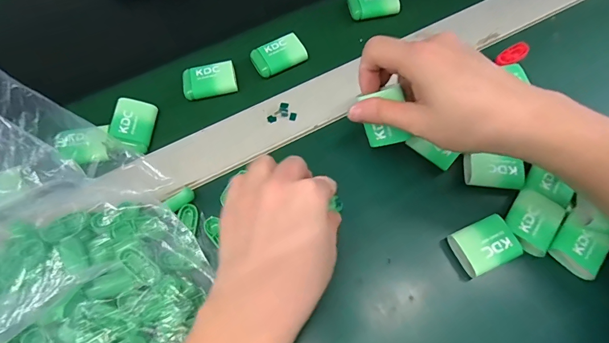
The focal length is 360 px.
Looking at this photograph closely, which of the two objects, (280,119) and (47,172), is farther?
(280,119)

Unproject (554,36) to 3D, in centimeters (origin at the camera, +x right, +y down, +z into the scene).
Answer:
(26.1, -14.1, 37.7)

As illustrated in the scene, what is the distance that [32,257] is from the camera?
223 mm

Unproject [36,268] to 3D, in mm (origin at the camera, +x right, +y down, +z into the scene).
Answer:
(-164, 59, 221)

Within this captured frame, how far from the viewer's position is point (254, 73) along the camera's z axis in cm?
36.5

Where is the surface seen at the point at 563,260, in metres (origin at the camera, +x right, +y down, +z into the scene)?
(0.197, 0.067, 0.273)

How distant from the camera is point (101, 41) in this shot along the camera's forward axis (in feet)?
1.528

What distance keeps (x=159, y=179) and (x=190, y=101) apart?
3.72 inches

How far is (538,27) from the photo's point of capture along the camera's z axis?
1.254ft

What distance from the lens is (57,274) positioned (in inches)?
8.79

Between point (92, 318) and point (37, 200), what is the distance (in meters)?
0.093

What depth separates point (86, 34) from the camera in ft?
1.485

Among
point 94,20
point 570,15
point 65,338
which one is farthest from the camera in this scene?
point 94,20

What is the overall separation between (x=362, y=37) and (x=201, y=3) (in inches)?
10.48

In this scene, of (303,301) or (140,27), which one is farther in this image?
(140,27)

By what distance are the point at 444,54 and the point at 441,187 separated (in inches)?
5.01

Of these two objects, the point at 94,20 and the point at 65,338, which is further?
the point at 94,20

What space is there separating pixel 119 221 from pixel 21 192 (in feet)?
0.224

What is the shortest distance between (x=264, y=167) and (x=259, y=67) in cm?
15.1

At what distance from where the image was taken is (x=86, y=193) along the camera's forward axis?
26.7 cm

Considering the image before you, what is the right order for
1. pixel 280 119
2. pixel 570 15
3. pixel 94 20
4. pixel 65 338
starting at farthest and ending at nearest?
pixel 94 20 → pixel 570 15 → pixel 280 119 → pixel 65 338

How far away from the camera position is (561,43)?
0.376m

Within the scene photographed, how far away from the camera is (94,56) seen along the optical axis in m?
0.463
